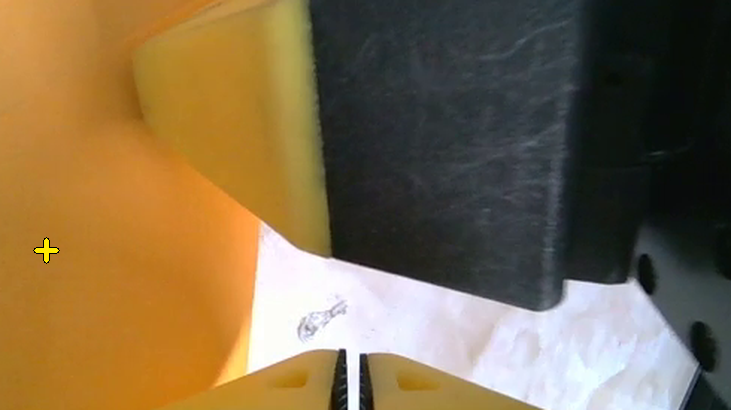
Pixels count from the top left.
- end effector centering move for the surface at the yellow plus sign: 4.8 cm to the left, 2.0 cm up
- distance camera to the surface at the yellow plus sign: 9.1 cm
